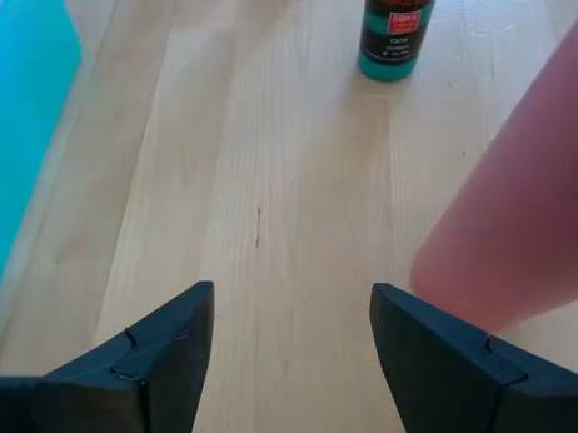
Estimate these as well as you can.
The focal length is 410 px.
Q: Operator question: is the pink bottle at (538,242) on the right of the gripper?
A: Yes.
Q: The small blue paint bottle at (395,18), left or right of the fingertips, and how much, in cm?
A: 5.9 cm right.
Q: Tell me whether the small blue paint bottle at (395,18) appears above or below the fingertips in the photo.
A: Above.
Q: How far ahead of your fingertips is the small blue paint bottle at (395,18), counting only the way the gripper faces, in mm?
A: Roughly 124 mm.
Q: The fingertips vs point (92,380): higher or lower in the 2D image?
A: Higher.
